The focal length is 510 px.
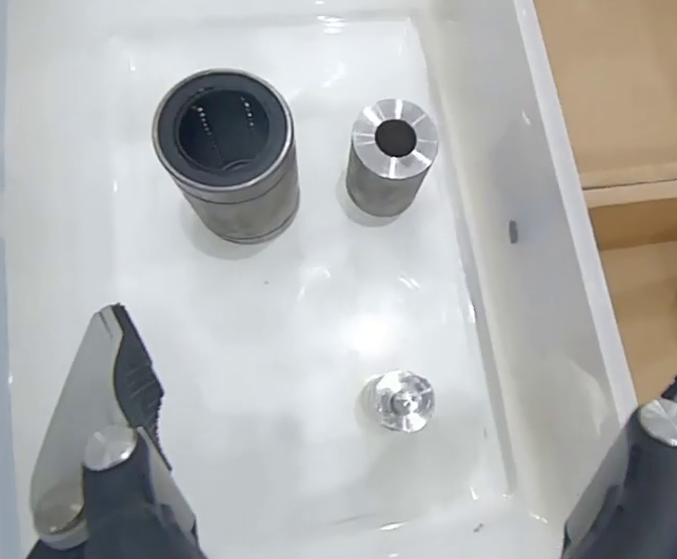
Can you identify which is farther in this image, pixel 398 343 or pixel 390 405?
pixel 398 343

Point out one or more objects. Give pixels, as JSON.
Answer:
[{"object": "bearing", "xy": [223, 157]}]

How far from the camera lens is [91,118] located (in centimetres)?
26.7

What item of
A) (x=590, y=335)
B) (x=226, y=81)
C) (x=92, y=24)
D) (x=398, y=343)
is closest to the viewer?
(x=590, y=335)

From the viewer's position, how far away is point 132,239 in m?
0.256

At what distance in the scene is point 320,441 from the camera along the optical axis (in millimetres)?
240

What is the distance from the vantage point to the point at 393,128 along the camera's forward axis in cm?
22.0

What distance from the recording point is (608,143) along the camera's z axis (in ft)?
0.890

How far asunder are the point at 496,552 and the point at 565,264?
148 millimetres

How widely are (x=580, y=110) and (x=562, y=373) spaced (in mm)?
175

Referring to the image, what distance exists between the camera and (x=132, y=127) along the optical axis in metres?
0.268

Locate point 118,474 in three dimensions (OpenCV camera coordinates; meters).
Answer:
(-0.035, 0.031, 0.083)

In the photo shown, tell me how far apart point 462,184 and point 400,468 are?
0.148 metres

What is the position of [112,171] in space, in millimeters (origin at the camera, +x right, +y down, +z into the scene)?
(-112, -53, 263)

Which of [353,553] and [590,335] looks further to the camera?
[353,553]

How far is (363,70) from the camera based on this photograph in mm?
278

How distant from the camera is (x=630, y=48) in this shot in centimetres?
28.5

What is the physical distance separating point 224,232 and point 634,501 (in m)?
0.201
